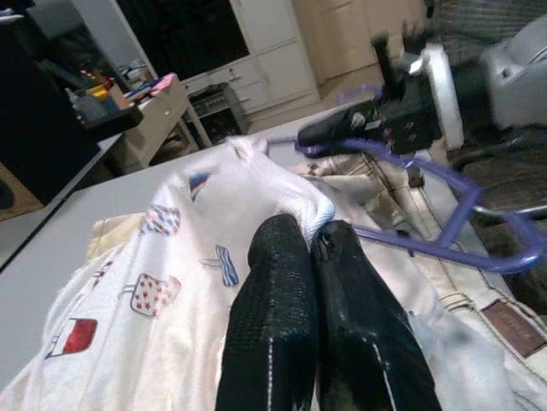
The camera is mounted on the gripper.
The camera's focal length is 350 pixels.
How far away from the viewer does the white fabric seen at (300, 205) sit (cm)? Roughly 9.5 centimetres
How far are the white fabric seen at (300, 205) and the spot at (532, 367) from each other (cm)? Roughly 20.8 centimetres
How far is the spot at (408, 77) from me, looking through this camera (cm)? Roughly 23.8 centimetres
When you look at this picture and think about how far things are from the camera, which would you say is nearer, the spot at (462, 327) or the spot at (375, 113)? The spot at (462, 327)
